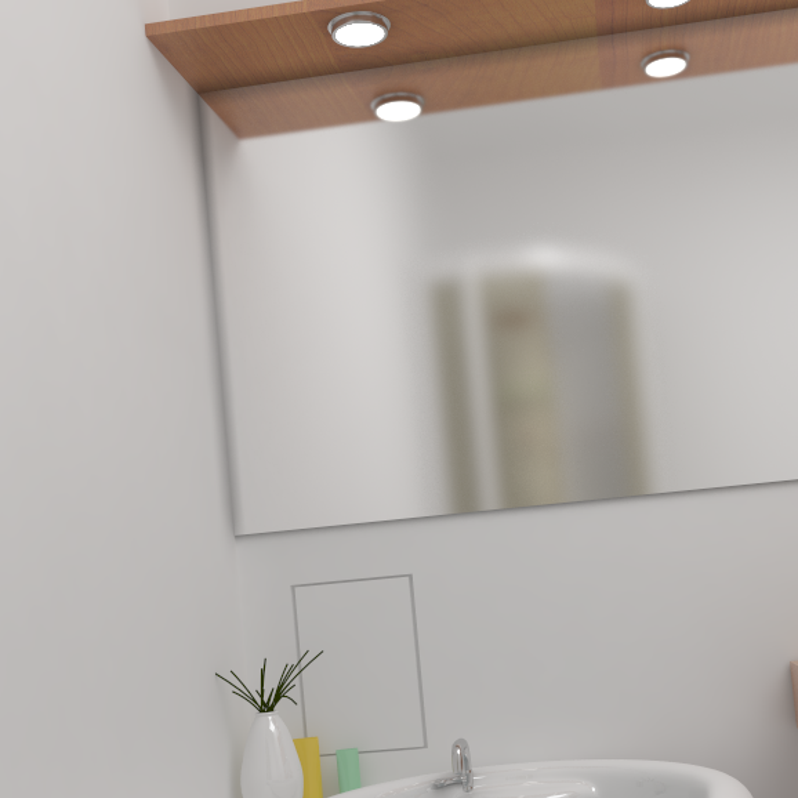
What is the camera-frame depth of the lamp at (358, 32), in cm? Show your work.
Opposite edges: (327, 26), (389, 26)
Actual size parallel to the image plane ≈ 11.1 cm
Size in pixels = 389 - 327 = 62 px
Focal length ≈ 1220 px
Depth = focal length × actual size / size in pixels = 1220 × 11.1 / 62 = 218.4 cm
